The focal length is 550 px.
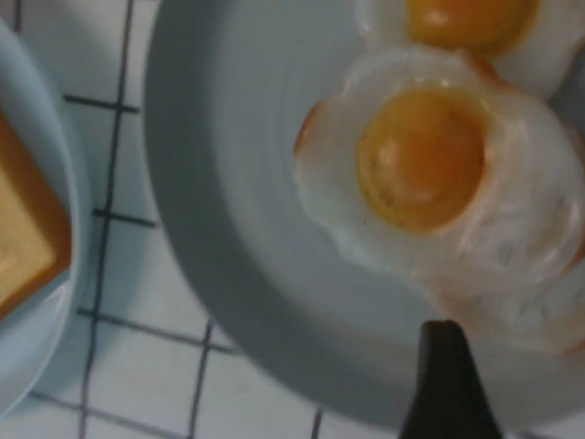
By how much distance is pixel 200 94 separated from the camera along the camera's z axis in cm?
19.6

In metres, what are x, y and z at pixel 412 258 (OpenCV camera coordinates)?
(0.039, 0.012, 0.176)

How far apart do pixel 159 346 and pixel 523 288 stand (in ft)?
0.457

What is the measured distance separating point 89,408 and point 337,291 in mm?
122

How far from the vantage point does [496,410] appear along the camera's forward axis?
169 millimetres

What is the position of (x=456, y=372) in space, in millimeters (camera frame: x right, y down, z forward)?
(28, 26, 91)

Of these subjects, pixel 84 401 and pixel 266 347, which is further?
pixel 84 401

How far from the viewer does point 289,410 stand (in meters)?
0.210

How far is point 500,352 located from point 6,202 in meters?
0.182

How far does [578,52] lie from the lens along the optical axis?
15.9cm

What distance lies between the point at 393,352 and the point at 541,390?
0.048 metres

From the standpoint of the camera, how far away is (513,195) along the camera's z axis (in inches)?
6.14

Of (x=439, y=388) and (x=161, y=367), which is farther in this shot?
(x=161, y=367)

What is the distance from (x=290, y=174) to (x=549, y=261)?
9.0 centimetres

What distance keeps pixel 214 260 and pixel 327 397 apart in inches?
2.44

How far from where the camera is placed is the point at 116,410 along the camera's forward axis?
234mm

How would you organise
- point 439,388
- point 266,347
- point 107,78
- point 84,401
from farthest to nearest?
point 84,401 → point 107,78 → point 266,347 → point 439,388

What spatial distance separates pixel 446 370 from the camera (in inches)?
3.61

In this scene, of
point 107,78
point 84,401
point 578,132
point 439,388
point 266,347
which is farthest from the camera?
point 84,401

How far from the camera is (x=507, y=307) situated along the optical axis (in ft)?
0.564

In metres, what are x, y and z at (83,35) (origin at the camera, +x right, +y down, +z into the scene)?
(-0.079, -0.070, 0.218)

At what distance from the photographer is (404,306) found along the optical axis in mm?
188
